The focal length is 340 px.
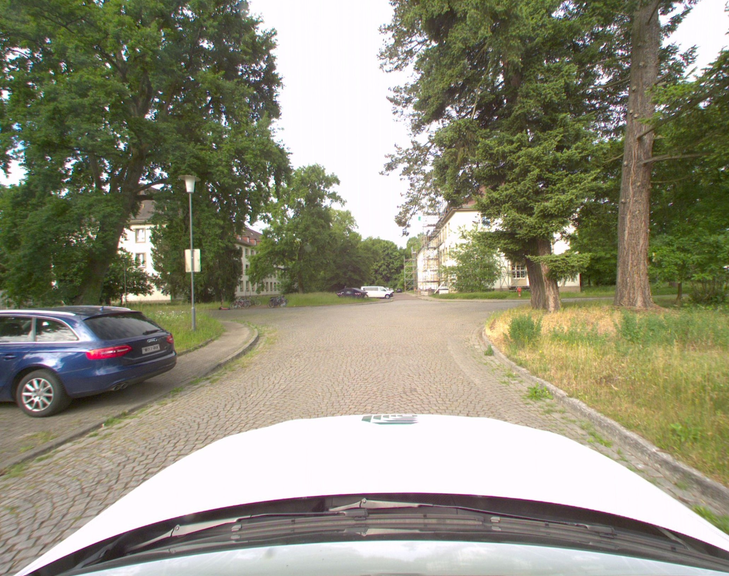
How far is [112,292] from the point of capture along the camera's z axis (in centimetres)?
3829

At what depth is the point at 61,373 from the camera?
496 centimetres

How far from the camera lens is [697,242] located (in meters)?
10.2

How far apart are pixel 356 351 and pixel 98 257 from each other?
19.6 m

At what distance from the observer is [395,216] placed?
1662cm

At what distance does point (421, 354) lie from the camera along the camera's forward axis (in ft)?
26.0

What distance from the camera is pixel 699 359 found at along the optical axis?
15.4 feet

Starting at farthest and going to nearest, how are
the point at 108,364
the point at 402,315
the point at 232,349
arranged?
1. the point at 402,315
2. the point at 232,349
3. the point at 108,364

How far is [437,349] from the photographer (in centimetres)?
832

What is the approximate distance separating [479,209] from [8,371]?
39.7ft

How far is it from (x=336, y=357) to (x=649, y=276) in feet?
35.6

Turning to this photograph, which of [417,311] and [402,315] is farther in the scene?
[417,311]

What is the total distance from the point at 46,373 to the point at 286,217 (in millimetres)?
55164

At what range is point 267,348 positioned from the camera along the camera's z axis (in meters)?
10.00

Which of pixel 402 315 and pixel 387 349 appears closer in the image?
pixel 387 349

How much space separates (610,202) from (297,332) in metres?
14.9

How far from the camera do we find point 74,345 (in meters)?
4.99

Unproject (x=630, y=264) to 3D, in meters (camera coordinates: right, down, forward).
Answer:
(8.97, -0.77, 10.98)

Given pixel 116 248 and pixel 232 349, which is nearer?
pixel 232 349

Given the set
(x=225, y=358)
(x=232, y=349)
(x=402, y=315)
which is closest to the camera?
(x=225, y=358)

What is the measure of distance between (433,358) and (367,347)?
2.09 meters

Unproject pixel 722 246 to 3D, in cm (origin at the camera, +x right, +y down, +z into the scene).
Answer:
(1001, -115, 894)

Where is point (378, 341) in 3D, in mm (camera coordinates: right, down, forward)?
(434, 1516, 9823)
